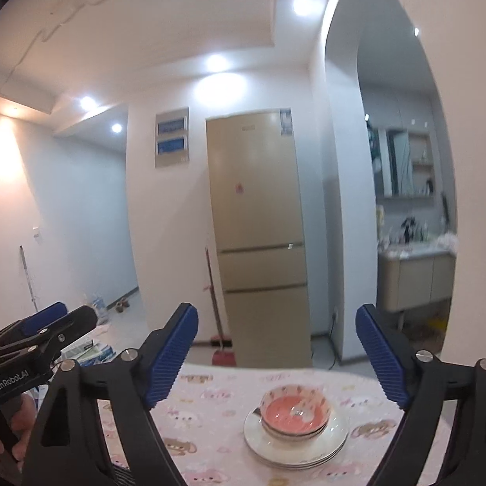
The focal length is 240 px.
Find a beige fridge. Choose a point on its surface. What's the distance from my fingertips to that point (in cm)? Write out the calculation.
Where the fingertips would meet: pixel (278, 306), depth ≈ 12.9 cm
Beige fridge: pixel (252, 161), depth ≈ 133.8 cm
Forward = object depth − fingertip depth = 133.8 − 12.9 = 120.9 cm
Right of the fingertips ≈ -14.3 cm
Down from the fingertips ≈ -49.4 cm
Straight-line distance = √(forward² + right² + down²) = √(120.9² + (-14.3)² + (-49.4)²) = 131.4 cm
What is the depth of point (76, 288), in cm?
214.0
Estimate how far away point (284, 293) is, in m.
1.427
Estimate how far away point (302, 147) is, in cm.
183.3
